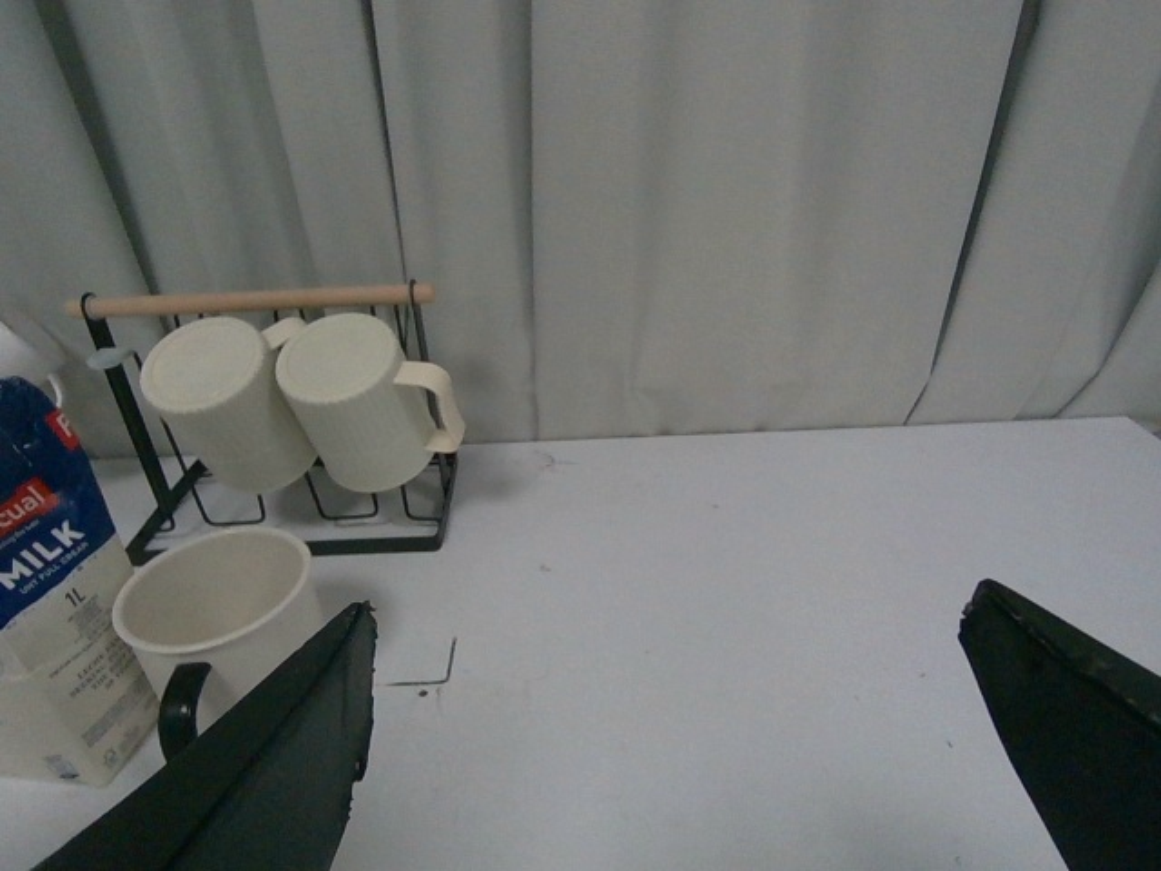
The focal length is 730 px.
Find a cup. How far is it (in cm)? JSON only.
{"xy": [356, 398], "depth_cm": 41.7}
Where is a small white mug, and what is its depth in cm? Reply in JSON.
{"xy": [227, 599], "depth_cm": 39.9}
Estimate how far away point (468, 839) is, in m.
0.337
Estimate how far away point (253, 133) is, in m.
0.478
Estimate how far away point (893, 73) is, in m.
0.467
